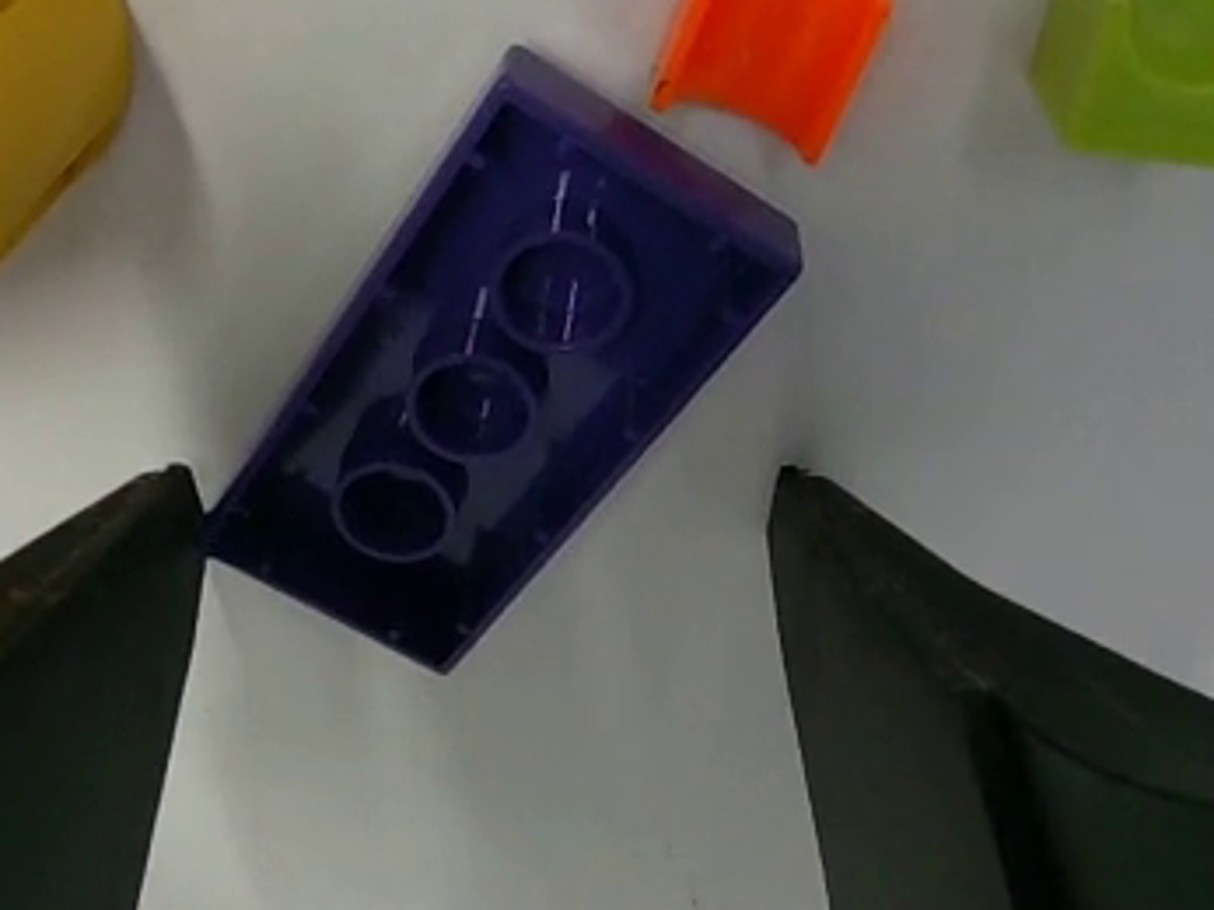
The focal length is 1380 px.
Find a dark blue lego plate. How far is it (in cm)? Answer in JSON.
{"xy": [575, 271], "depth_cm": 12.8}
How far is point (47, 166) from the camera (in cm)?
11.3
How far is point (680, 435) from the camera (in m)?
0.146
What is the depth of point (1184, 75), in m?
0.107
